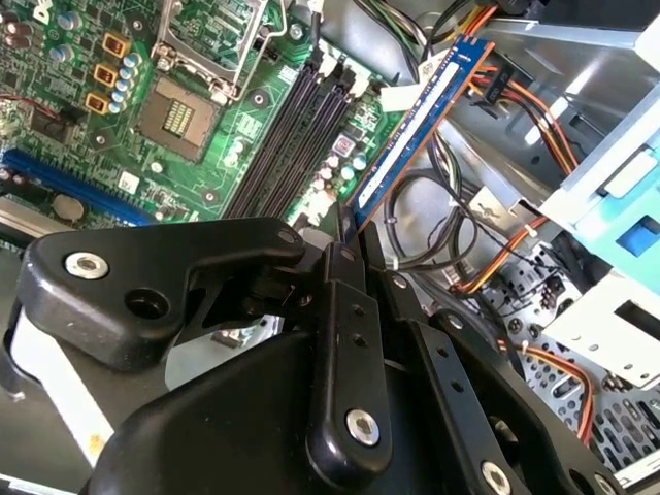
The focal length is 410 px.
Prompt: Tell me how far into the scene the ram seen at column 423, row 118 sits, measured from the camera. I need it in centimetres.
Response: 13.6 centimetres

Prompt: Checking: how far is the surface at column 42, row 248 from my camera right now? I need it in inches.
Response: 2.7 inches

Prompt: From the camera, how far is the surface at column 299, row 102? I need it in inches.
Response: 9.5 inches

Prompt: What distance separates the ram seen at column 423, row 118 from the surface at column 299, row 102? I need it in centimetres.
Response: 12.5 centimetres

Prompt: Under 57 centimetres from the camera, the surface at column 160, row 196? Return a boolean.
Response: True

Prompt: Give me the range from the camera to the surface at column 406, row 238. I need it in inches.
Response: 12.0 inches

